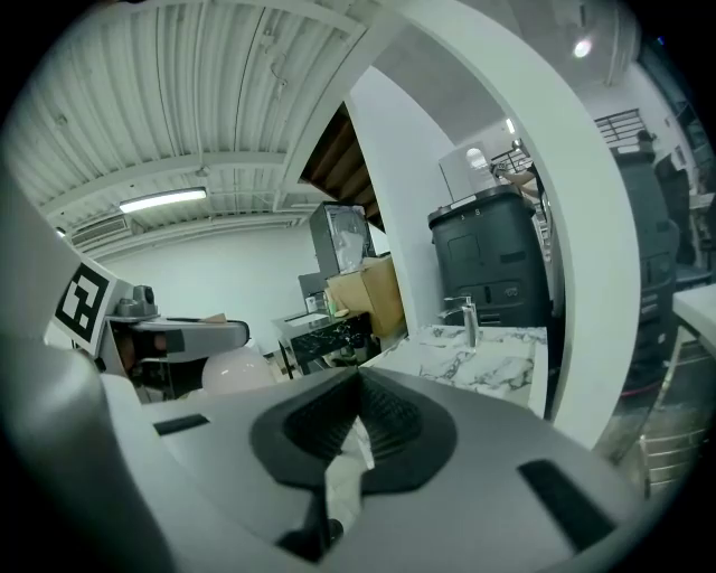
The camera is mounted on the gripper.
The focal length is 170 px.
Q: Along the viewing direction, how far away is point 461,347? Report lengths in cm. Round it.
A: 49 cm.
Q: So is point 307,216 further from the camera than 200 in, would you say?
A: No.
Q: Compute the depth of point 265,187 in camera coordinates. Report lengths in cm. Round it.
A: 220 cm.
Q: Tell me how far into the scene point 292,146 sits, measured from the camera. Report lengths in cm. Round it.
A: 144 cm.
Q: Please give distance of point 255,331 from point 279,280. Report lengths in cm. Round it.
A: 105 cm.
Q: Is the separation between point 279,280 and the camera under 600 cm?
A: Yes.
